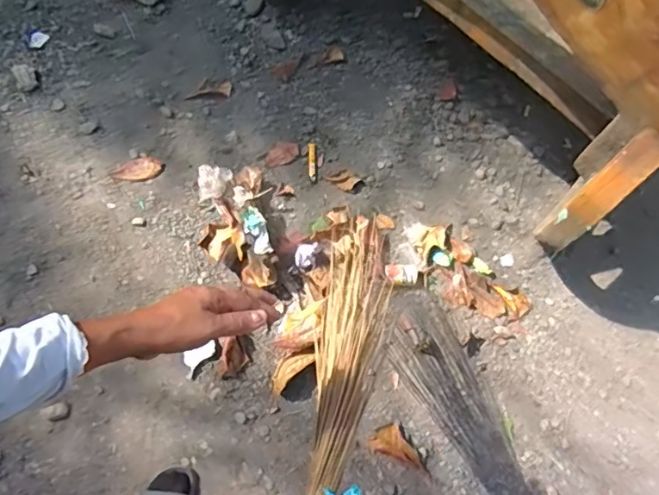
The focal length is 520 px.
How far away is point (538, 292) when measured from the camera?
4.473 feet

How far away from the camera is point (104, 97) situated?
1526 mm

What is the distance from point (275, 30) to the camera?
5.291 ft

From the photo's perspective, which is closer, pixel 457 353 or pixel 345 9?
pixel 457 353

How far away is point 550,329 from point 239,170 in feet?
3.07

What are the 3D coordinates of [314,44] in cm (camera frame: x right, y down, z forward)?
(-4.5, -62.1, 158.3)

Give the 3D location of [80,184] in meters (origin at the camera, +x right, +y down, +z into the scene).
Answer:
(-0.681, -0.173, 1.415)

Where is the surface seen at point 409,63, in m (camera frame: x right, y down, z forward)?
(0.244, -0.561, 1.577)

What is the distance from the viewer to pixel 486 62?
5.170ft

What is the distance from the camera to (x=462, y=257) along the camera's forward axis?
1.37 metres

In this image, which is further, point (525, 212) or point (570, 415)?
point (525, 212)

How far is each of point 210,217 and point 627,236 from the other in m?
1.15

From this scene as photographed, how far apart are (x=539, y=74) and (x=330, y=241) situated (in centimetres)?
61.0

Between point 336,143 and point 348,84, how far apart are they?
0.19 m

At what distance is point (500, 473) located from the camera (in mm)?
1203

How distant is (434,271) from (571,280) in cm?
36.4

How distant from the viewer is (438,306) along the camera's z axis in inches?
53.26

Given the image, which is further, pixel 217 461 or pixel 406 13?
pixel 406 13

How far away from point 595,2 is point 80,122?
4.323 feet

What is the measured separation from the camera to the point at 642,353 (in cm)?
131.6

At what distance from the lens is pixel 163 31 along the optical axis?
5.313ft

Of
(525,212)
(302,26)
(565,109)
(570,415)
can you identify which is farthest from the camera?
(302,26)

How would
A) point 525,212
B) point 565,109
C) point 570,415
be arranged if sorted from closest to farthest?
1. point 565,109
2. point 570,415
3. point 525,212
